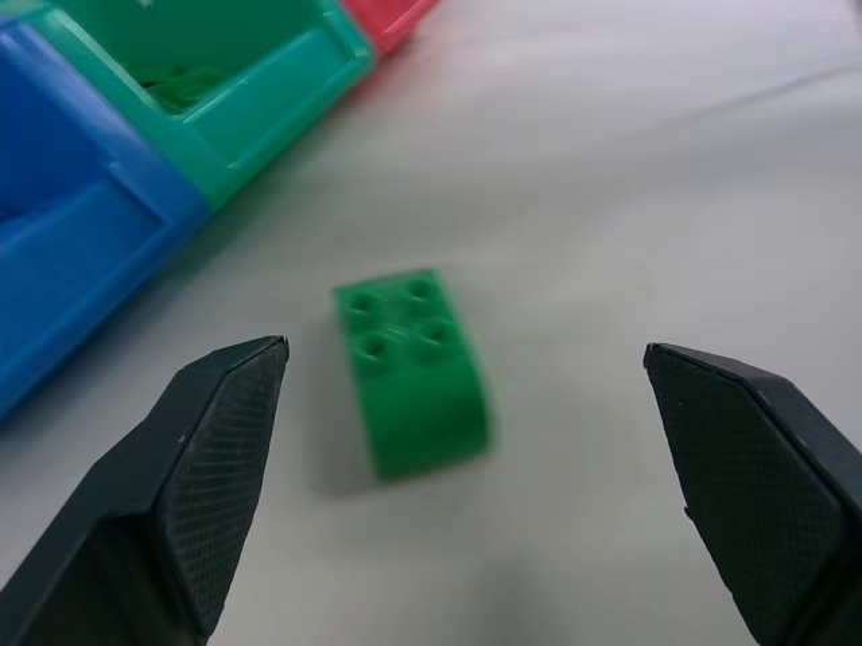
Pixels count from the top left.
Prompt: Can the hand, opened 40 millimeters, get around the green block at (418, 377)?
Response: Yes.

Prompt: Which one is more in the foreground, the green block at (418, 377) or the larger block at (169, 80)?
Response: green block

